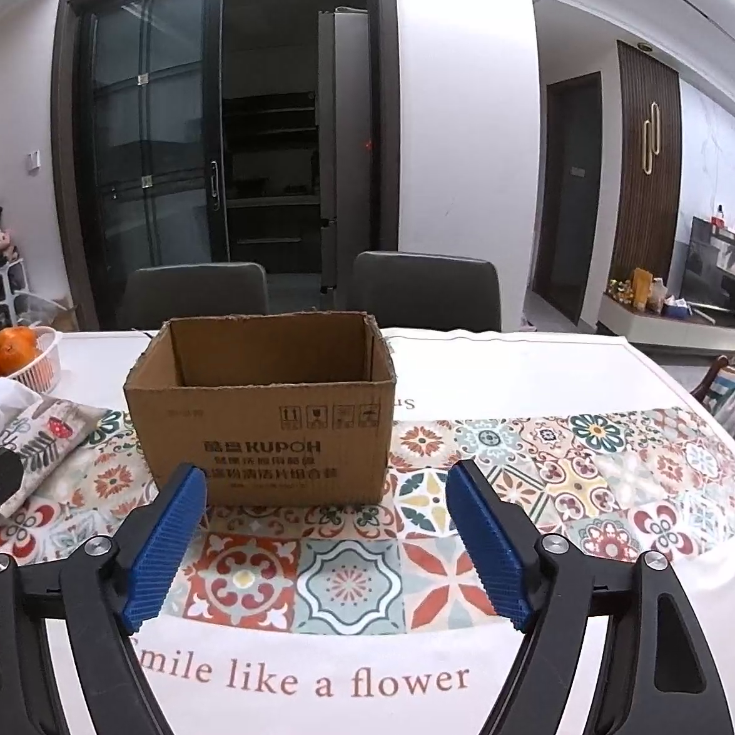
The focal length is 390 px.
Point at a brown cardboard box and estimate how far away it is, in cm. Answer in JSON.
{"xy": [281, 406], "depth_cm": 30.1}
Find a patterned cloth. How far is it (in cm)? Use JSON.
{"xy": [629, 482], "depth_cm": 35.2}
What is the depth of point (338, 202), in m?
1.605
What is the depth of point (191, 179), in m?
1.457
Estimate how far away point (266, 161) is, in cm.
314.6
